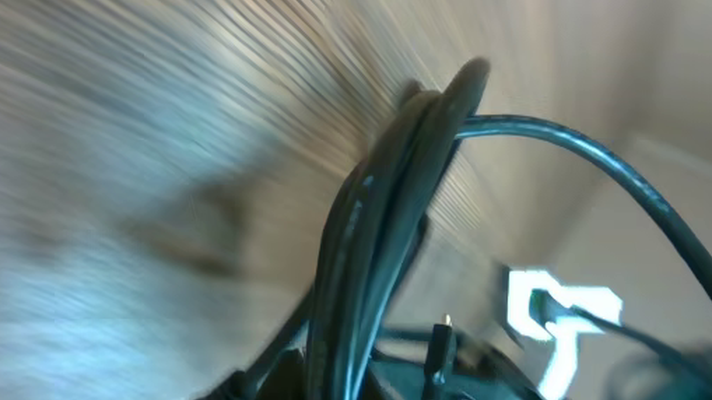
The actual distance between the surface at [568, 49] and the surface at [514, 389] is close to 25.5 cm.
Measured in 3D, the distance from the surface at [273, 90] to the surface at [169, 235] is 5.8 cm.
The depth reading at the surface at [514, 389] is 23.8 cm.
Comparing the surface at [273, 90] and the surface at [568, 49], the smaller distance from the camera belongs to the surface at [273, 90].
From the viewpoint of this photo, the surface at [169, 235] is 14.3 cm away.
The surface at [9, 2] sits 8.4 cm from the camera.
